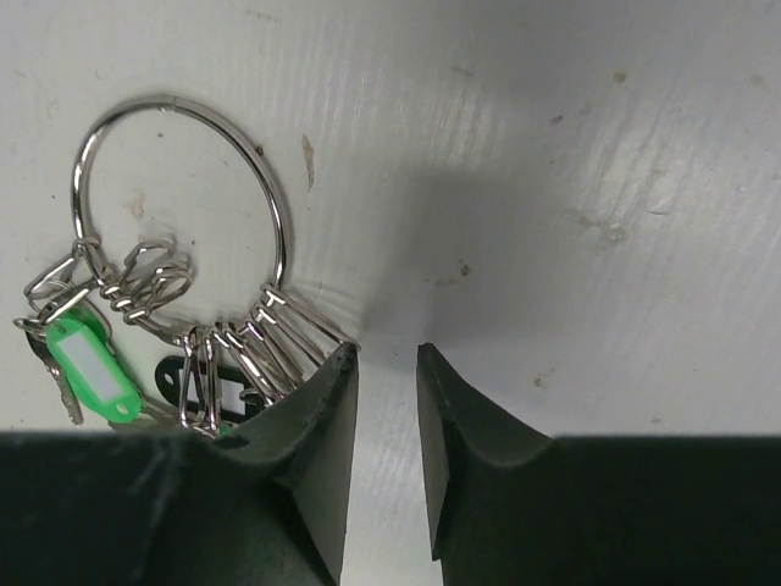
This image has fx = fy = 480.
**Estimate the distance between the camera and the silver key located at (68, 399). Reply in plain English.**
The depth is 207 mm.

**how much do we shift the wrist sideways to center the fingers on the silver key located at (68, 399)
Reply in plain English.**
About 141 mm to the left.

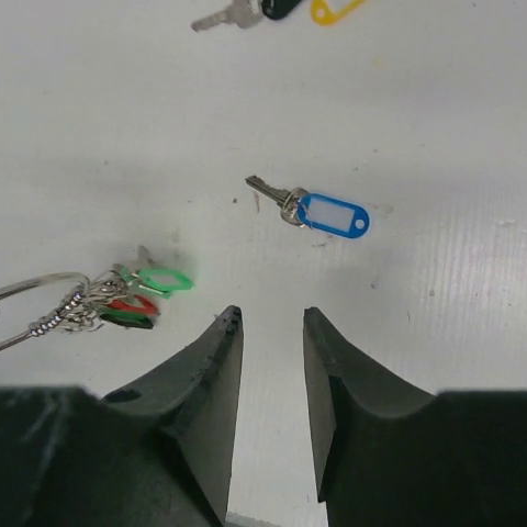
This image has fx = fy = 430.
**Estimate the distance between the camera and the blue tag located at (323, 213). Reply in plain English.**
The depth is 286 mm.

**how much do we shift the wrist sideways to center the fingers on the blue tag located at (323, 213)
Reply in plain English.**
About 32 mm to the right.

